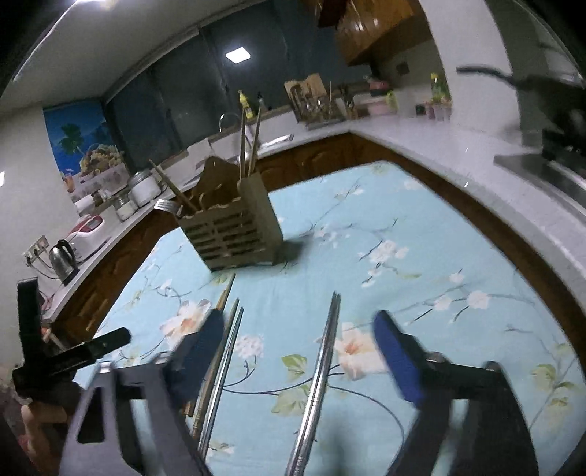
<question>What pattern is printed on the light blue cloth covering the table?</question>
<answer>It has a floral pattern of pale blossoms on thin branches.</answer>
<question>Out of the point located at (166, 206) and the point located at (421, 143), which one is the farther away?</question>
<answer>the point located at (421, 143)</answer>
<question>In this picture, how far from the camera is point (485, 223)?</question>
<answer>approx. 10 inches</answer>
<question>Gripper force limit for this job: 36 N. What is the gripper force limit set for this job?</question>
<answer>The gripper force limit is 36 N.</answer>
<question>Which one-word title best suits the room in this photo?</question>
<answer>Kitchen</answer>
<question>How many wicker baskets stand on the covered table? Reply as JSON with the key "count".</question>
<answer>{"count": 1}</answer>
